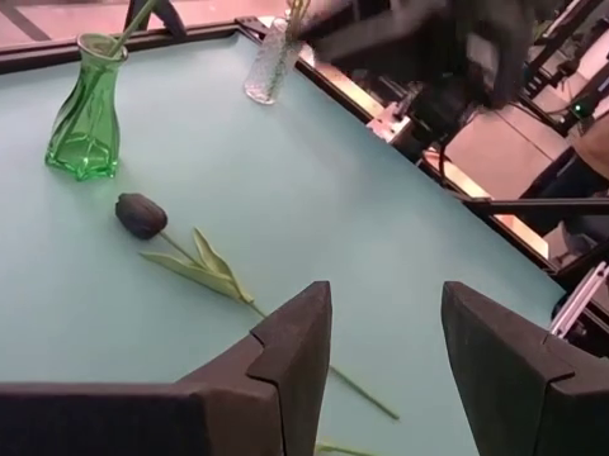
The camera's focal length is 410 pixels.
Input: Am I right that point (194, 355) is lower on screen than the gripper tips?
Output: yes
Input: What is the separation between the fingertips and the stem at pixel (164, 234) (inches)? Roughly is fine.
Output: 14 inches
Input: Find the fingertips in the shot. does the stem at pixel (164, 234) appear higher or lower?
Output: higher
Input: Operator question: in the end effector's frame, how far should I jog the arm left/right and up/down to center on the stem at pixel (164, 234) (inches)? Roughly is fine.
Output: left 8 inches / down 3 inches
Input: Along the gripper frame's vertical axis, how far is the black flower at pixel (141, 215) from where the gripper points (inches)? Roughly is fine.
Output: down 2 inches
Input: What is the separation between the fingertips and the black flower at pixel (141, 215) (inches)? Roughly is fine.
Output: 13 inches
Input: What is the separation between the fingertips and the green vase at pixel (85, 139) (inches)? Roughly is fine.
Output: 15 inches
